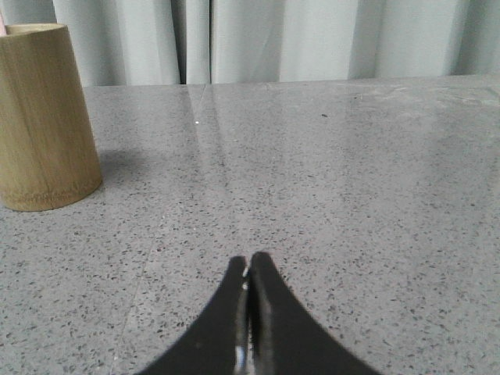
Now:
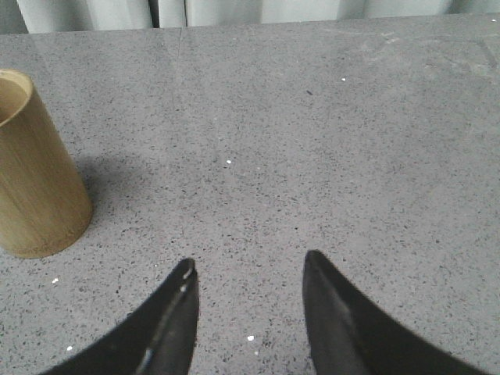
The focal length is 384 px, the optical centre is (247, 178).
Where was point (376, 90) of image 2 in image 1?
[390, 114]
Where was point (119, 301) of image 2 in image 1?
[116, 242]
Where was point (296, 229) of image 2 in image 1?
[314, 195]
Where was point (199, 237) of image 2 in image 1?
[209, 199]
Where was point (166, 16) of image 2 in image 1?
[193, 75]
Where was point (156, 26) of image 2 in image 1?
[183, 82]
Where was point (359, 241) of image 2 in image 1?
[384, 203]
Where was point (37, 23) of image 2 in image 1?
hidden
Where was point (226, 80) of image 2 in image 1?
[244, 109]
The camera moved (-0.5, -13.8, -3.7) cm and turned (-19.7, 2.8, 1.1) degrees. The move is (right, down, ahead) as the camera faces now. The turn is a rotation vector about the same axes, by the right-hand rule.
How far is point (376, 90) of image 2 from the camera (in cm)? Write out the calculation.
In image 1: (390, 114)
Lens distortion: small
Corrected for the turn = (390, 114) rotated by (19.7, -2.8, -1.1) degrees = (383, -37)
Shift in y = -37 - 90 = -127 px
Pixels from centre = -37 - 178 = -215 px
Depth = (focal length * move down - pixels from centre * move ahead) / shift = (384 * (-13.8) - (-215) * (-3.7)) / (-127) = (-5299.2 - 795.5) / (-127) = -6094.7 / (-127) = 48.0 cm
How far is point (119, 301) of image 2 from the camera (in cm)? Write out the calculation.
In image 1: (116, 242)
Lens distortion: small
Corrected for the turn = (116, 242) rotated by (19.7, -2.8, -1.1) degrees = (94, 111)
Shift in y = 111 - 301 = -190 px
Pixels from centre = 111 - 178 = -67 px
Depth = (focal length * move down - pixels from centre * move ahead) / shift = (384 * (-13.8) - (-67) * (-3.7)) / (-190) = (-5299.2 - 247.9) / (-190) = -5547.1 / (-190) = 29.2 cm
